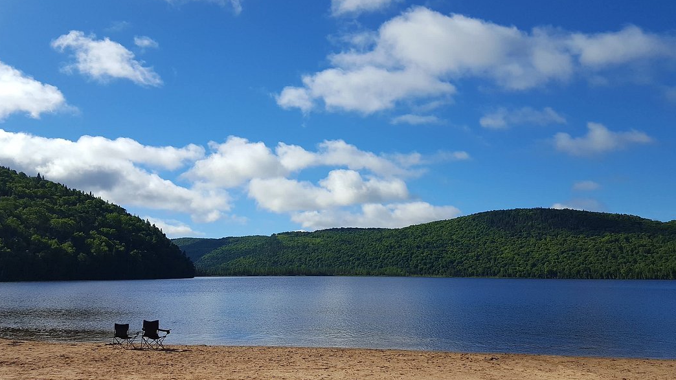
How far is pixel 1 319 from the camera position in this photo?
42909 millimetres

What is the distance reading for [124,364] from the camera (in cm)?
2242

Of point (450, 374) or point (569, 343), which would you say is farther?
point (569, 343)

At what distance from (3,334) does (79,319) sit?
11.0 metres

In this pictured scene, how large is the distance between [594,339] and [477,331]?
338 inches

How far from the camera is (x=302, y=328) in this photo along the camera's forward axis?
43.3 metres

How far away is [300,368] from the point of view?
72.9 ft

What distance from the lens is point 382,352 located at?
2857cm

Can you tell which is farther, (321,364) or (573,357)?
(573,357)

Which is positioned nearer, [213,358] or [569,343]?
[213,358]

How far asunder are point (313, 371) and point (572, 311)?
55.1 metres

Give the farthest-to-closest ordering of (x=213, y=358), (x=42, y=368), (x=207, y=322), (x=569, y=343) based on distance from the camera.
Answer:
(x=207, y=322) > (x=569, y=343) > (x=213, y=358) > (x=42, y=368)

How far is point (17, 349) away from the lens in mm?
26247

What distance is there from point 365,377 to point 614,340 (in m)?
26.6

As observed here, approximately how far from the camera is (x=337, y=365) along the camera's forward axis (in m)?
23.3

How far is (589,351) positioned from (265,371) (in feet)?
71.8

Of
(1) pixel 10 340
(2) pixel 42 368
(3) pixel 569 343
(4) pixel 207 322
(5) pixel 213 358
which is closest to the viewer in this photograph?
(2) pixel 42 368

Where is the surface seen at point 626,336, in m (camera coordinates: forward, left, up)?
(40.84, -22.29, -11.30)

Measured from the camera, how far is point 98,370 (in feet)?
67.8

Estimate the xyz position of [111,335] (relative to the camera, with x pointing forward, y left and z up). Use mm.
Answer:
(34785, 15053, -9652)

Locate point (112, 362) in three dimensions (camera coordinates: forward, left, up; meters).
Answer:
(23.00, 9.90, -7.55)

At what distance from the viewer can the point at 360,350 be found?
29.3 m

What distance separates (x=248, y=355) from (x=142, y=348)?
6.01 meters
